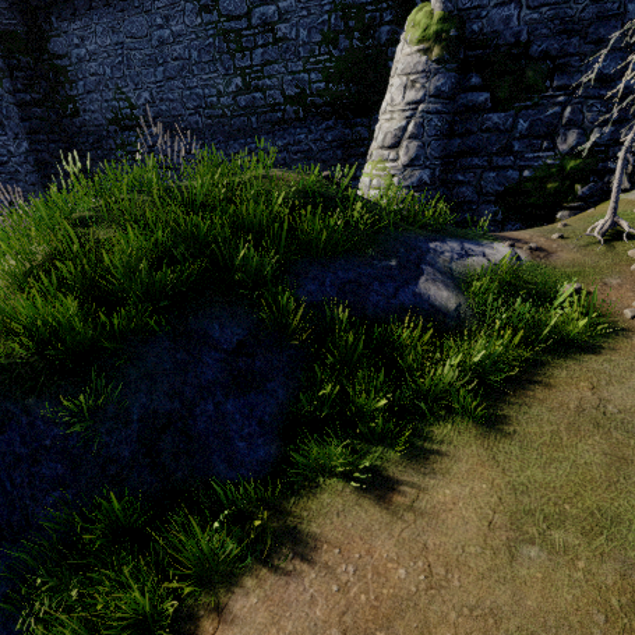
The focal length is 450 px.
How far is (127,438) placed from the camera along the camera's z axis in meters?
5.53

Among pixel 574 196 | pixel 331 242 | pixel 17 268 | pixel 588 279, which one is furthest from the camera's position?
pixel 574 196

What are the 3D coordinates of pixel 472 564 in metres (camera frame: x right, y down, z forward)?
(1.60, 2.60, 4.62)

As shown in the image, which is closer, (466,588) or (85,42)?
(466,588)

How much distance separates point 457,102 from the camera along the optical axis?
548 inches

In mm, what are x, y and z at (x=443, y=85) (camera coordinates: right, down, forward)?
(3337, -6267, 13609)

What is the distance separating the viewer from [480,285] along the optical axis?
27.9 feet

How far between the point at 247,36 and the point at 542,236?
47.7ft

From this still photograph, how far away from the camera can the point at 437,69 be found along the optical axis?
44.5 ft

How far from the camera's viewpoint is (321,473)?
577 cm

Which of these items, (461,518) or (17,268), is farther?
(17,268)

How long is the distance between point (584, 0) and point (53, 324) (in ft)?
48.0

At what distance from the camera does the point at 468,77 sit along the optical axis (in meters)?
13.8

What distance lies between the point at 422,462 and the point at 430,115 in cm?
1102

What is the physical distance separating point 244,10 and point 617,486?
20.1 meters

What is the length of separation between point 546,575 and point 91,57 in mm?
26176

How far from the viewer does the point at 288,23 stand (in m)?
18.2

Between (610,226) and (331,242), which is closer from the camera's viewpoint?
(331,242)

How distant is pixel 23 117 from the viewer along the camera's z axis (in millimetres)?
21495

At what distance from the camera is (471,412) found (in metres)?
6.58

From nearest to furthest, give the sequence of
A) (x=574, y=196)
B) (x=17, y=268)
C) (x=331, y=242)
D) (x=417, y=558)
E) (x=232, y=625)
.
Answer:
1. (x=232, y=625)
2. (x=417, y=558)
3. (x=17, y=268)
4. (x=331, y=242)
5. (x=574, y=196)

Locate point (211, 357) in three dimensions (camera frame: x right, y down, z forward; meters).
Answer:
(-1.59, 0.62, 6.41)

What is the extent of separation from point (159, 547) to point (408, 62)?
1399 centimetres
